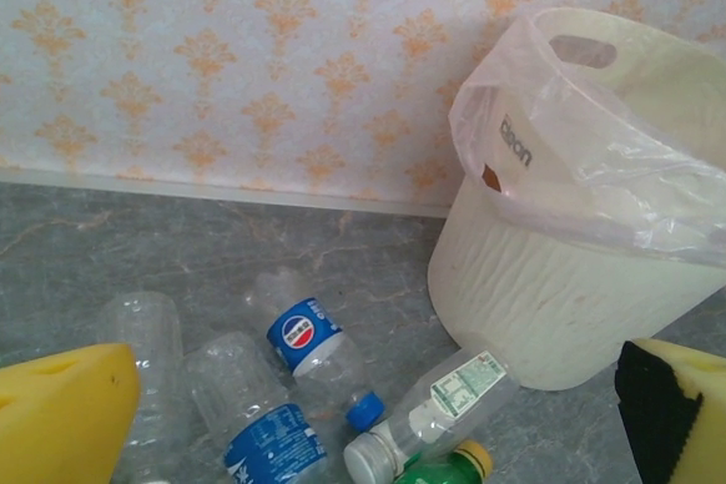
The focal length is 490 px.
A tray lid slides in from the camera's right side. Which is hidden last: the green bottle located at [454, 467] or the Pepsi-labelled bottle located at [304, 341]?
the Pepsi-labelled bottle
If this photo were printed on thin paper and held up to a light, would the Pepsi-labelled bottle located at [304, 341] look to the right or left of the green bottle located at [454, 467] when seen from the front?
left
If the screen darkens row by row starting at the top, which of the Pepsi-labelled bottle located at [304, 341] or the green bottle located at [454, 467] goes dark first?
the Pepsi-labelled bottle
